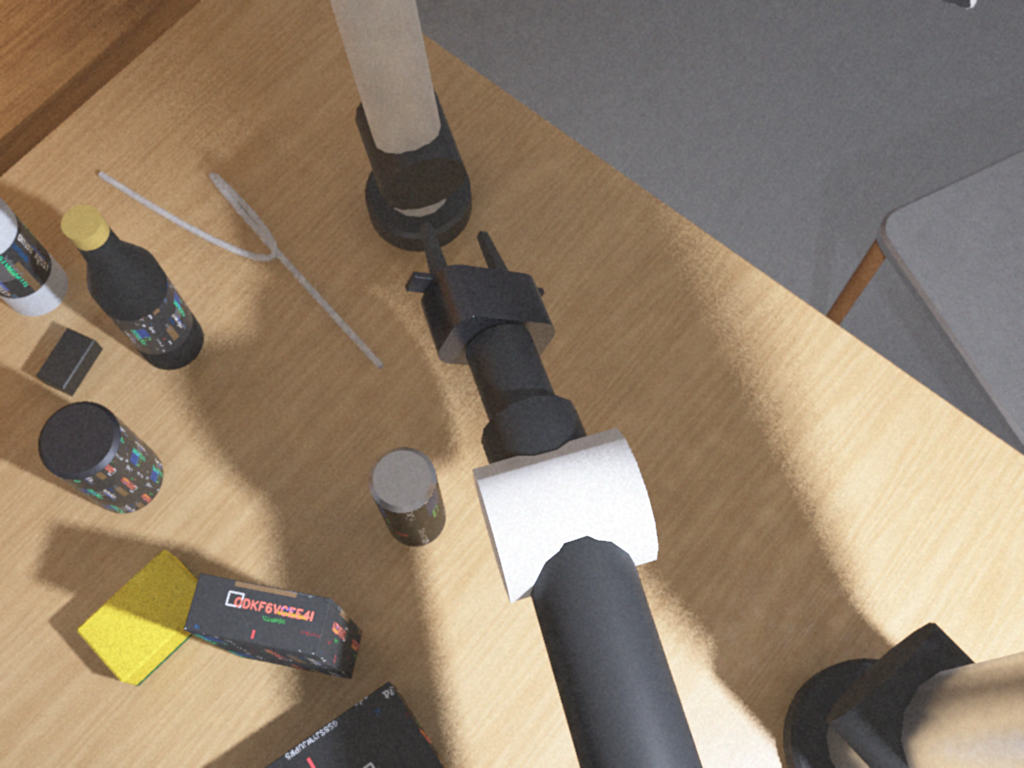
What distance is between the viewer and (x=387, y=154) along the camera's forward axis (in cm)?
94.3

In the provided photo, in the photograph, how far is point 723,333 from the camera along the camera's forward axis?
1037mm

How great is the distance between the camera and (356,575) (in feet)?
3.145

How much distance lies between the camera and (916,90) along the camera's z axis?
2190 mm

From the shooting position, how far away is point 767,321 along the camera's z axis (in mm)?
1041

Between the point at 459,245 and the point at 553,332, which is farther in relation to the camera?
the point at 459,245

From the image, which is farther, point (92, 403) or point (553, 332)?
point (92, 403)

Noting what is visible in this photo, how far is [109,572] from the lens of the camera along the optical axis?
961 millimetres

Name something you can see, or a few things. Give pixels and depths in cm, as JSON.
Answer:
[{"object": "sponge", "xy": [143, 620], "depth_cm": 90.6}, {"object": "block", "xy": [69, 362], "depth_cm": 100.4}]

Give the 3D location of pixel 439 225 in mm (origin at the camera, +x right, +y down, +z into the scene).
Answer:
(-69, -150, 1039)

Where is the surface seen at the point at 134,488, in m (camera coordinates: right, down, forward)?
(-0.322, 0.089, 0.936)

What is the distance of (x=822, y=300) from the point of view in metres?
2.031

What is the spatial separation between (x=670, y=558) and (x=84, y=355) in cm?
56.3

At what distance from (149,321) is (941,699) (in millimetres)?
672

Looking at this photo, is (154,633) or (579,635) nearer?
(579,635)

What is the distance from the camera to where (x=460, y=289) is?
0.756m

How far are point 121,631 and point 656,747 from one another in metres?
0.502
